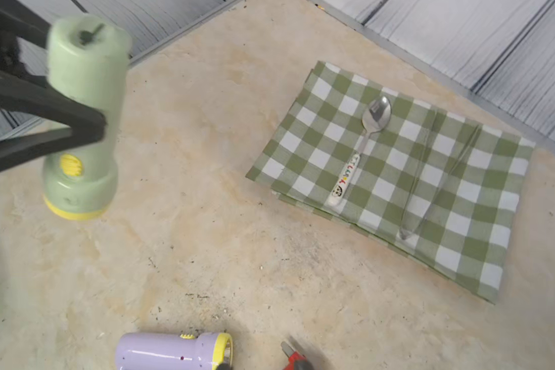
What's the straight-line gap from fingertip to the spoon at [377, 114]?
432 mm
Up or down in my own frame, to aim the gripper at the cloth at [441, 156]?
down
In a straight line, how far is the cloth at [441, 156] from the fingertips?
433 mm
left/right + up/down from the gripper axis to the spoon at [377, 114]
154 mm right, 54 mm down
